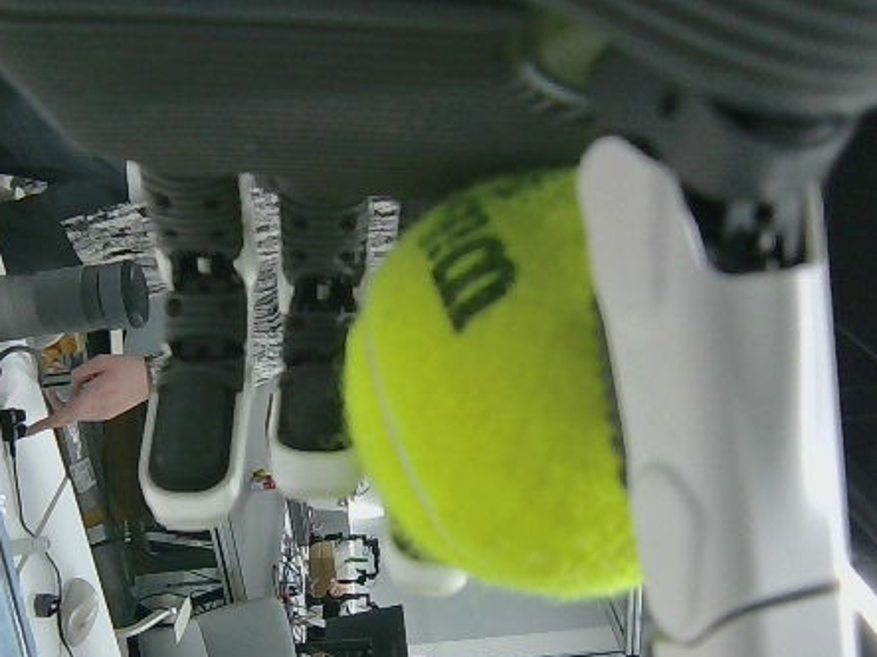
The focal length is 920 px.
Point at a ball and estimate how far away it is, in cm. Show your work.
Position in the image: (487, 384)
Edges: (446, 200), (509, 587)
Size in pixels = √((509 − 446)² + (587 − 200)²) = 392 px
Real size ≈ 4.6 cm
Distance = focal length × real size ÷ size in pixels = 920 × 4.6 ÷ 392 = 10.8 cm
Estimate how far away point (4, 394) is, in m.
1.215
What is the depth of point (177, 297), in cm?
17.8
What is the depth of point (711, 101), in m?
0.067
